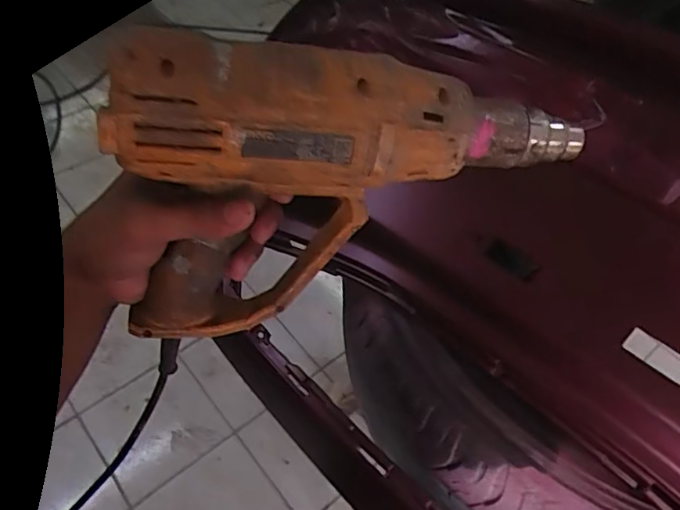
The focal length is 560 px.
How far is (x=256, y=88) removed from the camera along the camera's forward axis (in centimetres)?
26.2

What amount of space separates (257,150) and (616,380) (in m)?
0.362

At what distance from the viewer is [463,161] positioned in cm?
30.6

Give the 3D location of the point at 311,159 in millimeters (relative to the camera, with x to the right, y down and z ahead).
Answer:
(-14, -47, 277)

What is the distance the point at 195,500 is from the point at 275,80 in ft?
4.710

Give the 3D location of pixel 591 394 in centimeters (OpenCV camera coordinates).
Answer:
(21.0, 11.7, 46.6)

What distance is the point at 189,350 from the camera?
5.567 feet

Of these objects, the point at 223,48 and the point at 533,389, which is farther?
the point at 533,389

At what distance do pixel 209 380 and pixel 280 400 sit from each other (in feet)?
3.945

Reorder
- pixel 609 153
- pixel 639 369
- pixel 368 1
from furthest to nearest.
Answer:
pixel 368 1
pixel 609 153
pixel 639 369

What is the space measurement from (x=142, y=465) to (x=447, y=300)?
1.265 m

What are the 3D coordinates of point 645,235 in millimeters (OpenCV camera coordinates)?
(298, -19, 543)

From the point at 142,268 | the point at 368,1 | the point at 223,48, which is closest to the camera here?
the point at 223,48

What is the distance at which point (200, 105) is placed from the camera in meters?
0.254

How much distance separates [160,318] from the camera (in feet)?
1.149

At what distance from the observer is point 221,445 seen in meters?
1.538

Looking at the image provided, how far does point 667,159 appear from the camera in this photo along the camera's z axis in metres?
0.516

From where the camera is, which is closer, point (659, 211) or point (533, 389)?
point (533, 389)

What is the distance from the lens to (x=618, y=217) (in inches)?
21.81

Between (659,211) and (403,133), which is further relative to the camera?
(659,211)

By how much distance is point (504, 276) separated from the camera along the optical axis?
0.502 metres

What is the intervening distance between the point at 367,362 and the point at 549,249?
228 mm

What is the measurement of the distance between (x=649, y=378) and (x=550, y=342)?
7.8 cm
